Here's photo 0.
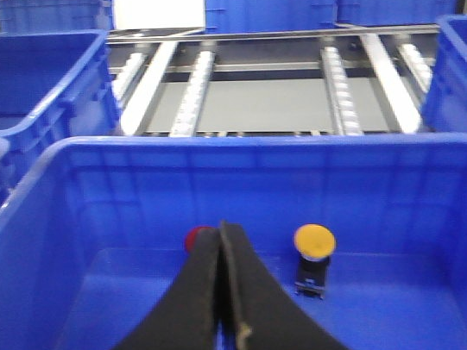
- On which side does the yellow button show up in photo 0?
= right
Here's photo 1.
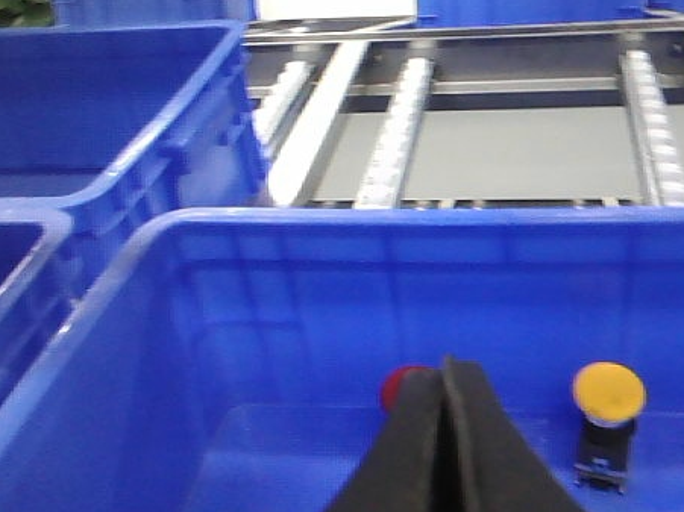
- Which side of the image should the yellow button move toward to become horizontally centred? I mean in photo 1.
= left
